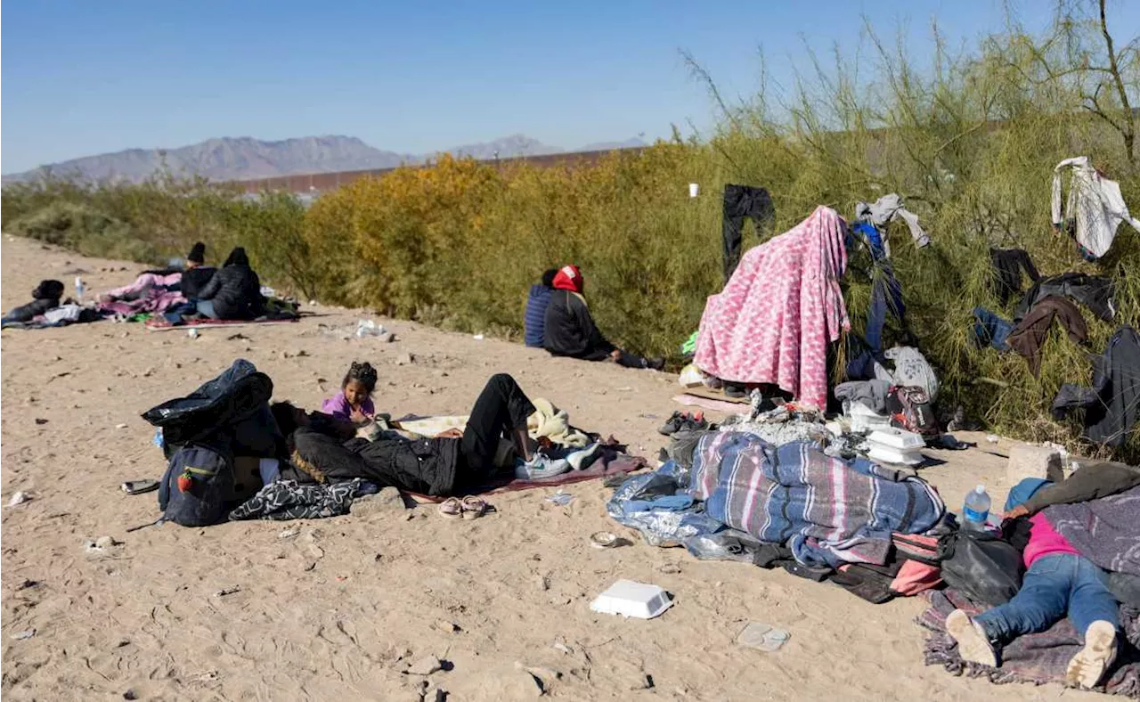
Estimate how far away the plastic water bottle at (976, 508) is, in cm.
460.2
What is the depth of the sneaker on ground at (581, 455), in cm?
619.5
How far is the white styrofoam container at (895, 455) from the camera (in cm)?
623.4
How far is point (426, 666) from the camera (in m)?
3.742
